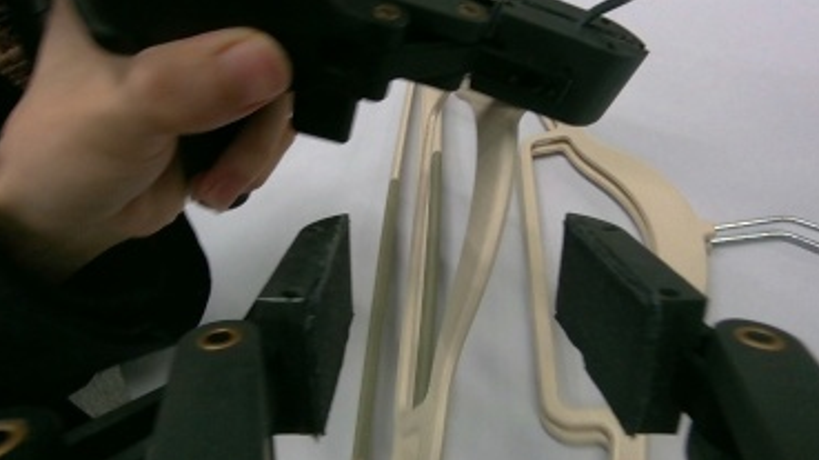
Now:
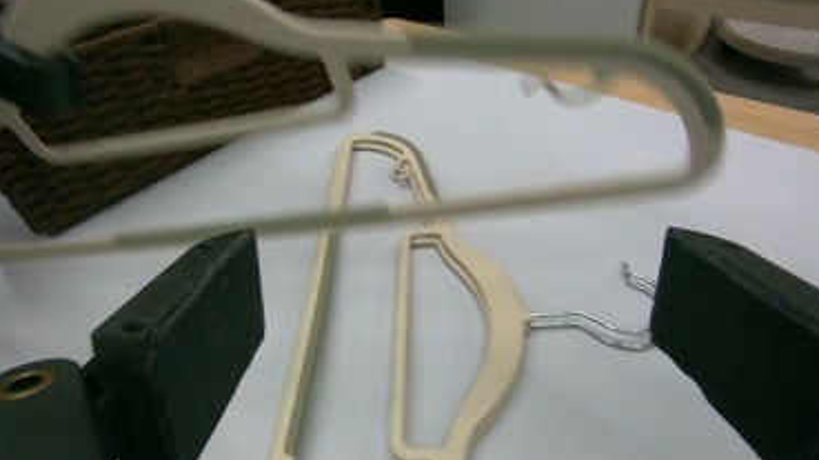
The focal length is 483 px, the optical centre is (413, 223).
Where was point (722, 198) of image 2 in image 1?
out of view
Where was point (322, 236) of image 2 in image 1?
[425, 158]
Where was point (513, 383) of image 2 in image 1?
hidden
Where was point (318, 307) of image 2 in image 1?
[431, 241]
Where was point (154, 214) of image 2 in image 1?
hidden
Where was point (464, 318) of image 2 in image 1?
hidden
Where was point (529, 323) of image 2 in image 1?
[710, 238]
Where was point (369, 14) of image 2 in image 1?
out of view
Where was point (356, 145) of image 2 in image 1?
hidden
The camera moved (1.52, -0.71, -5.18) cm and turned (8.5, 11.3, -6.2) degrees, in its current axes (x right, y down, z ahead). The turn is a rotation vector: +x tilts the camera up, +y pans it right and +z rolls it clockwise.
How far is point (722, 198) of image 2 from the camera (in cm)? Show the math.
In image 1: out of view, so can't triangulate
Depth ≈ 32.7 cm
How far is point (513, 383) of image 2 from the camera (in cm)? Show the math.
In image 1: hidden, so can't triangulate
Depth ≈ 24.3 cm
